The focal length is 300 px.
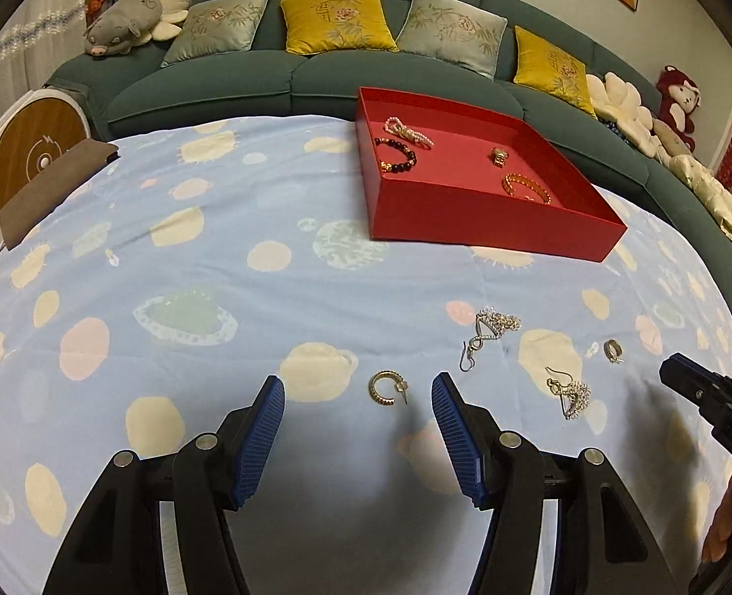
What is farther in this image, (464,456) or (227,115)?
(227,115)

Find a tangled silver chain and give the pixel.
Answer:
(491, 330)

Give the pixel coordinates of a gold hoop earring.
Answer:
[389, 389]

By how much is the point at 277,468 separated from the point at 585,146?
1183 millimetres

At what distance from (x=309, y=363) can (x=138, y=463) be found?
0.099 metres

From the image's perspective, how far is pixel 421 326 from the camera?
17.0 centimetres

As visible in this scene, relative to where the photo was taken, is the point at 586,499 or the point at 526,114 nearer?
the point at 586,499

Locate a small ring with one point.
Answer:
(614,350)

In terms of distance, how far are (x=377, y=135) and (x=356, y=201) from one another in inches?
5.67

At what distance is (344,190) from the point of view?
244mm

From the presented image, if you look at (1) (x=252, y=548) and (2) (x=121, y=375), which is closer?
(1) (x=252, y=548)

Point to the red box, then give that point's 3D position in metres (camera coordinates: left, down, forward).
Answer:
[481, 222], at (-0.081, -0.053, 0.198)

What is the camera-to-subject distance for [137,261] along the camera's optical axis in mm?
174

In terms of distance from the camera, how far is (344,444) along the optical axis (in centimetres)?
12.6

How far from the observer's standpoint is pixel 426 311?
6.99 inches

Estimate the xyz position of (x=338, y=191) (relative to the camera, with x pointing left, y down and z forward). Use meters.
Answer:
(0.022, -0.089, 0.243)

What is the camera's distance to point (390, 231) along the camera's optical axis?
20.3 cm

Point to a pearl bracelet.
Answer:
(408,131)

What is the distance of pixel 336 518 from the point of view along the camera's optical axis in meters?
0.104

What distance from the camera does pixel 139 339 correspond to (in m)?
0.140

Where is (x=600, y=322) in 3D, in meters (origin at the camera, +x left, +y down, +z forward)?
(-0.188, 0.019, 0.190)

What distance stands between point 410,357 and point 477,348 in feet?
0.136

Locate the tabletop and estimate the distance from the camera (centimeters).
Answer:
[211,281], 17.2 centimeters
